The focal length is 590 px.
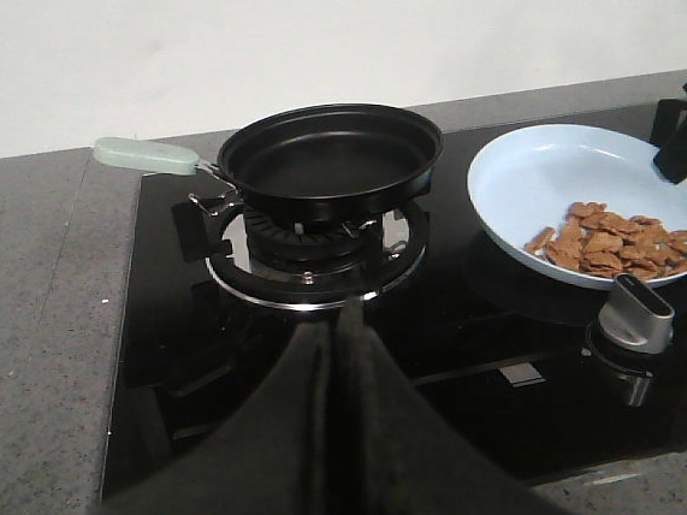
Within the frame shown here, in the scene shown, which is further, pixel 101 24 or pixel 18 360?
pixel 101 24

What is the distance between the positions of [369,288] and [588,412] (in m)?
0.155

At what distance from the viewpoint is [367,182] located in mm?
438

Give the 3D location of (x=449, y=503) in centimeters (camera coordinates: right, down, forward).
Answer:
(1.1, 2.5, 6.2)

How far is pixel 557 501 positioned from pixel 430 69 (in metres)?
0.535

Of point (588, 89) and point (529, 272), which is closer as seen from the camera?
point (529, 272)

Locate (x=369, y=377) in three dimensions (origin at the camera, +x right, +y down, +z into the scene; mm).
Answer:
(4, 19, 93)

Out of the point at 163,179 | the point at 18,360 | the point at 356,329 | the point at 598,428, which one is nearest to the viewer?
the point at 356,329

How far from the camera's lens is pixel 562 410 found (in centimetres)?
33.2

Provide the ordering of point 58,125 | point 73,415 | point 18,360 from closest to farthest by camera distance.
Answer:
point 73,415
point 18,360
point 58,125

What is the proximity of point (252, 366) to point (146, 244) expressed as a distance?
179 mm

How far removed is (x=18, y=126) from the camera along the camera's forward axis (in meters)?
0.632

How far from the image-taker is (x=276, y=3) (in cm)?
61.9

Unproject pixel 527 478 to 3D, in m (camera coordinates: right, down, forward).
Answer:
(0.091, 0.109, 0.300)

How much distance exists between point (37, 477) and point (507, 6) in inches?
25.48

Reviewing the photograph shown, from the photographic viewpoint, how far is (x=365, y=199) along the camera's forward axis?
1.204 feet

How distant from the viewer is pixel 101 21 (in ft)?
1.937

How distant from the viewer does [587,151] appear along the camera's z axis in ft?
1.753

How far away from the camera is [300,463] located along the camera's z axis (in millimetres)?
69

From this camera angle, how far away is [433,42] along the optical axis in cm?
68.3

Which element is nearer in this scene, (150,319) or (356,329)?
(356,329)

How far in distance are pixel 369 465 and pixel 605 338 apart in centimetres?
33.3

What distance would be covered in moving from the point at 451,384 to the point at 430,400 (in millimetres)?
17
